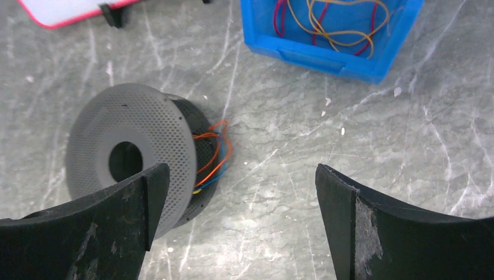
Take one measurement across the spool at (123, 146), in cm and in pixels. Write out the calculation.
Physical size ≈ 20.7 cm
Opposite edges: (74, 123), (215, 189)
Size in the image = √((215 - 74)² + (189 - 123)²) = 156 px
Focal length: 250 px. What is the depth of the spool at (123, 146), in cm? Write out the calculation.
Depth = focal length × physical size / size in the image = 250 × 20.7 / 156 = 33.2 cm
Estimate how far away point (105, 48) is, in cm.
40.7
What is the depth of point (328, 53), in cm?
25.8
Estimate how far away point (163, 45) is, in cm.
37.6
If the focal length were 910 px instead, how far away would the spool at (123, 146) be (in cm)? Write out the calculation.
Depth = focal length × physical size / size in the image = 910 × 20.7 / 156 = 120.8 cm
